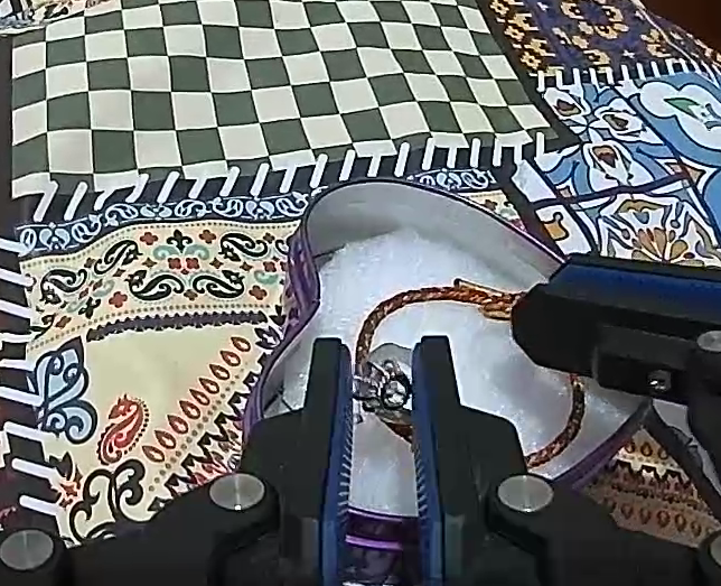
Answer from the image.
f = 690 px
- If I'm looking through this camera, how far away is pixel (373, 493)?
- 5.5 inches.
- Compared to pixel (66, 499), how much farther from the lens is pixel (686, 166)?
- 4.4 inches.
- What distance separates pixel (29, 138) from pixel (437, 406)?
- 6.6 inches.
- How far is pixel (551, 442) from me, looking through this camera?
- 6.1 inches.
